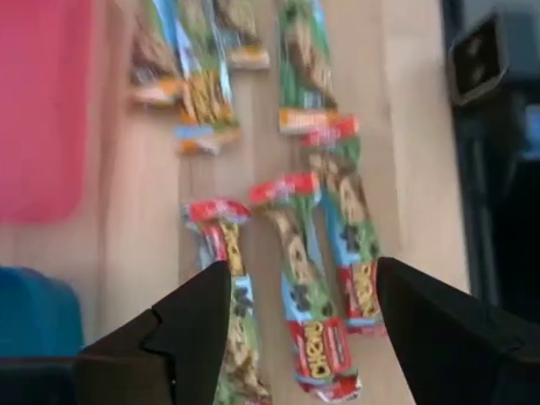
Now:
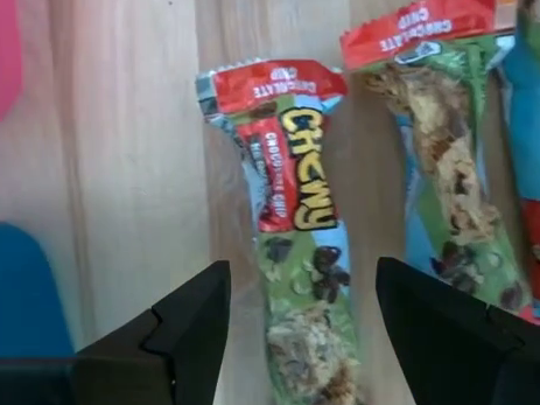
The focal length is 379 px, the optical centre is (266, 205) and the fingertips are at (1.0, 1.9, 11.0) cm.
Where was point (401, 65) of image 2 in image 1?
[273, 204]
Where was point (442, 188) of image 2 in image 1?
[291, 258]
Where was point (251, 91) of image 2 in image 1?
[206, 212]
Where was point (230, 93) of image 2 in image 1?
[196, 213]
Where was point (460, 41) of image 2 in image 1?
[297, 196]
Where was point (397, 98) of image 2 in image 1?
[272, 218]
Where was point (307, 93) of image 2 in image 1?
[232, 215]
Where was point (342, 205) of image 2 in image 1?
[249, 269]
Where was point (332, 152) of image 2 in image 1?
[244, 242]
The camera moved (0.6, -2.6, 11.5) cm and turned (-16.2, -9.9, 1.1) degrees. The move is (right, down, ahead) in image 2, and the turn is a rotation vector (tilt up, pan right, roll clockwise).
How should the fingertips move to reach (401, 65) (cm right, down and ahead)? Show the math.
In image 1: (273, 204)
Lens distortion: small
Without the rotation = (273, 204) rotated by (16.2, 9.9, -1.1) degrees = (340, 92)
Parallax in x = 340 - 401 = -61 px
Pixels from centre = 340 - 266 = 74 px
Depth = (focal length · move right - pixels from centre · move ahead) / parallax = (379 · 0.6 - 74 · 11.5) / (-61) = (227.4 - 851) / (-61) = -623.6 / (-61) = 10.2 cm
Right of the camera = (x - centre x) · depth / focal length = (401 - 266) · 10.2 / 379 = 3.6 cm
Down from the camera = (y - centre y) · depth / focal length = (65 - 205) · 10.2 / 379 = -3.8 cm
Offset = (right, down, depth) - fingertips = (3.6, -3.8, 10.2) - (1.0, 1.9, 11.0) = (2.6, -5.7, -0.8) cm
Between the fingers? no
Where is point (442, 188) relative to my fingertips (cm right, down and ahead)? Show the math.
In image 1: (291, 258)
Lens distortion: small
Without the rotation = (291, 258) rotated by (16.2, 9.9, -1.1) degrees = (359, 149)
Parallax in x = 359 - 442 = -83 px
Pixels from centre = 359 - 266 = 93 px
Depth = (focal length · move right - pixels from centre · move ahead) / parallax = (379 · 0.6 - 93 · 11.5) / (-83) = (227.4 - 1069.5) / (-83) = -842.1 / (-83) = 10.1 cm
Right of the camera = (x - centre x) · depth / focal length = (442 - 266) · 10.1 / 379 = 4.7 cm
Down from the camera = (y - centre y) · depth / focal length = (188 - 205) · 10.1 / 379 = -0.5 cm
Offset = (right, down, depth) - fingertips = (4.7, -0.5, 10.1) - (1.0, 1.9, 11.0) = (3.7, -2.4, -0.9) cm
Between the fingers? no
